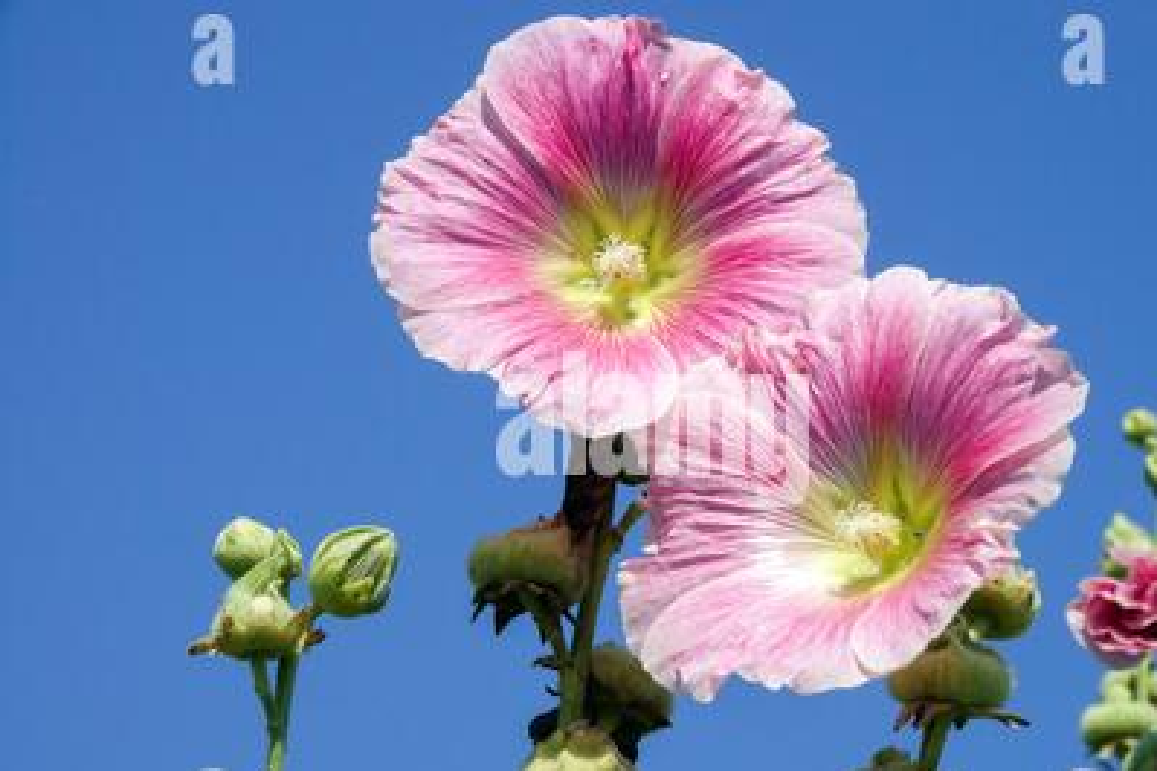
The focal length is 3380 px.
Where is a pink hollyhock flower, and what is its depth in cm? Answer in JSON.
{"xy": [610, 221], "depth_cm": 76.2}
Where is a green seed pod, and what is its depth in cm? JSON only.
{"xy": [955, 676], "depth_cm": 66.3}
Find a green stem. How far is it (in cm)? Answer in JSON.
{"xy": [578, 679], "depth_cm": 68.1}
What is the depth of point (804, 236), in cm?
72.1
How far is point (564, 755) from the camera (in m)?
0.661
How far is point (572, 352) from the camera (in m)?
0.707
